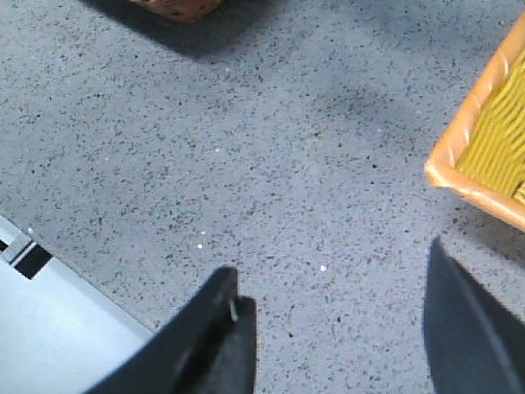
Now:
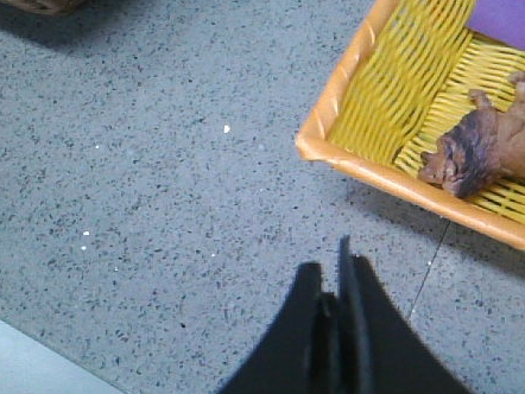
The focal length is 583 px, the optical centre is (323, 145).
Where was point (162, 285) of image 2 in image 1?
[272, 292]
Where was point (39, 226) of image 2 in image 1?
[160, 220]
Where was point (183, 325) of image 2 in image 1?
[291, 335]
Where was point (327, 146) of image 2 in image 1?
[457, 175]
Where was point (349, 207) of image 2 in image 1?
[462, 237]
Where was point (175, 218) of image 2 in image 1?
[287, 228]
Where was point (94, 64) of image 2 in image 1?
[218, 71]
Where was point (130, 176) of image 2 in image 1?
[246, 181]
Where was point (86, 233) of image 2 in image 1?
[202, 232]
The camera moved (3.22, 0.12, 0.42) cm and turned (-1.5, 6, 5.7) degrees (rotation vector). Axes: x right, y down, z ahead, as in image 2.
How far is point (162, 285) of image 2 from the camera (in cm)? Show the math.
Match in image 1: (272, 292)
Lens distortion: small
With the camera's turn undone = (272, 292) rotated by (1.5, -6, -5.7) degrees = (225, 285)
Shift in x = 225 - 162 = 63 px
Pixels from centre = 225 - 323 = -98 px
Depth = (focal length × move right - pixels from centre × move ahead) / shift = (583 × 3.22 - (-98) × 0.42) / 63 = (1877.26 - (-41.16)) / 63 = 1918.42 / 63 = 30.5 cm
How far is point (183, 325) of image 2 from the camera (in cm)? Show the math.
Match in image 1: (291, 335)
Lens distortion: small
With the camera's turn undone = (291, 335) rotated by (1.5, -6, -5.7) degrees = (248, 325)
Shift in x = 248 - 183 = 65 px
Pixels from centre = 248 - 323 = -75 px
Depth = (focal length × move right - pixels from centre × move ahead) / shift = (583 × 3.22 - (-75) × 0.42) / 65 = (1877.26 - (-31.5)) / 65 = 1908.76 / 65 = 29.4 cm
